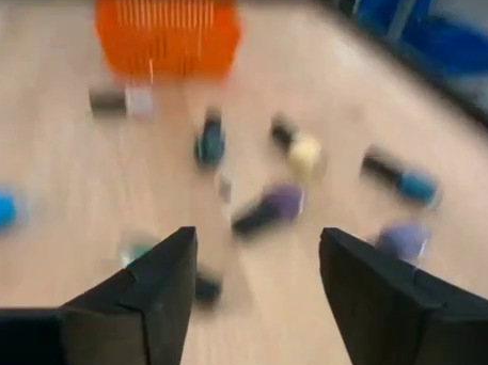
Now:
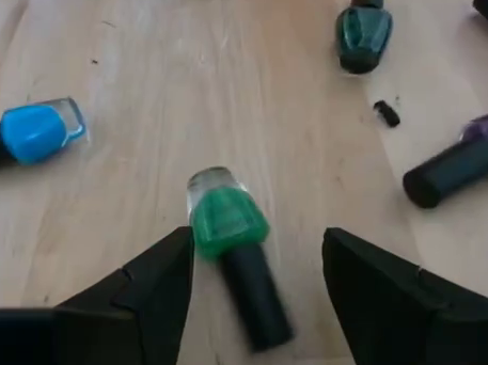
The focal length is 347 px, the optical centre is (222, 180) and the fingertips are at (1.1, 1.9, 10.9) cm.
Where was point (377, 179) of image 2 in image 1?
[219, 233]
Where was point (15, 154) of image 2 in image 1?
out of view
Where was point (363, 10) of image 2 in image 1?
[208, 135]
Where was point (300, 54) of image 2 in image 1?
[173, 160]
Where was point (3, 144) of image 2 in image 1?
out of view
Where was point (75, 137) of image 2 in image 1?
[20, 211]
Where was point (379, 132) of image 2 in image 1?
[220, 206]
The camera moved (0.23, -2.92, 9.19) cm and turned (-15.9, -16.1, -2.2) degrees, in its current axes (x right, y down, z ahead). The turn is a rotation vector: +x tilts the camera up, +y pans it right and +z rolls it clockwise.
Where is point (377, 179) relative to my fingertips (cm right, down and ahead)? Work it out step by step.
Same point in image 1: (219, 233)
Lens distortion: small
Without the rotation = (219, 233) rotated by (15.9, 16.1, 2.2) degrees = (319, 137)
Disparity in x = 319 − 377 = -58 px
Pixels from centre = 319 − 222 = 97 px
Depth = (focal length × move right − pixels from centre × move ahead) ÷ disparity = (347 × 0.23 − 97 × 9.19) ÷ (-58) = (79.81 − 891.43) ÷ (-58) = -811.62 ÷ (-58) = 14.0 cm
Right of the camera = (x − centre x) × depth ÷ focal length = (377 − 222) × 14.0 ÷ 347 = 6.3 cm
Down from the camera = (y − centre y) × depth ÷ focal length = (179 − 180) × 14.0 ÷ 347 = 0.0 cm
From the fingertips = (right, down, depth) − fingertips = (6.3, 0.0, 14.0) − (1.1, 1.9, 10.9) = (5.2, -1.9, 3.1) cm
Is that point where the fingertips would close? no
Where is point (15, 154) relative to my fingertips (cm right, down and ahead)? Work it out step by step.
Same point in image 1: out of view, so can't triangulate
Depth by eye ≈ 14.1 cm
Right of the camera = (x − centre x) × depth ÷ focal length = (15 − 222) × 14.1 ÷ 347 = -8.4 cm
Down from the camera = (y − centre y) × depth ÷ focal length = (154 − 180) × 14.1 ÷ 347 = -1.1 cm
From the fingertips = (right, down, depth) − fingertips = (-8.4, -1.1, 14.1) − (1.1, 1.9, 10.9) = (-9.5, -3.0, 3.2) cm
Is that point where the fingertips would close? no
